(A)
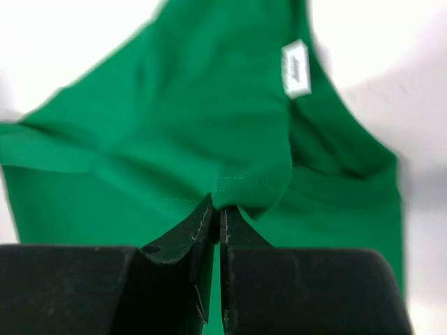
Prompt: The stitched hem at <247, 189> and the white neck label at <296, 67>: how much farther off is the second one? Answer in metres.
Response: roughly 0.039 meters

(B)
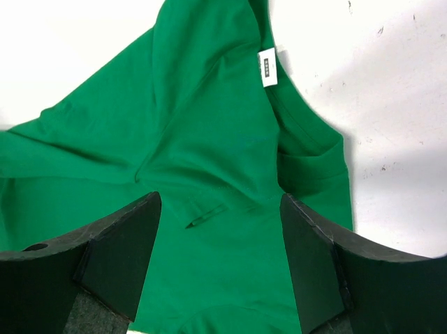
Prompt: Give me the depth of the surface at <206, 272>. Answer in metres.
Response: roughly 0.289 meters

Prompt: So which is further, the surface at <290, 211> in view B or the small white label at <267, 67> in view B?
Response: the small white label at <267, 67> in view B

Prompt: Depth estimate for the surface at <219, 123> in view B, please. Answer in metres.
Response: roughly 0.257 meters

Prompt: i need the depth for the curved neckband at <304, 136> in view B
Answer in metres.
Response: roughly 0.226 meters

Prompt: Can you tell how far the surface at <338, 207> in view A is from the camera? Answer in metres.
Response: roughly 0.176 meters

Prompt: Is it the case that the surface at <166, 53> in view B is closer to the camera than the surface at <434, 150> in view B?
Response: no

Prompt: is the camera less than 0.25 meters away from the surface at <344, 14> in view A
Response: yes

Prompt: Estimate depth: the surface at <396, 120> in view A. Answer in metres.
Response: roughly 0.164 meters

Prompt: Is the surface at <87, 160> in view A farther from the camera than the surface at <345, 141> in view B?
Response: yes

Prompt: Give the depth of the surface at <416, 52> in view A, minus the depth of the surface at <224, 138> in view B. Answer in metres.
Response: -0.102 meters

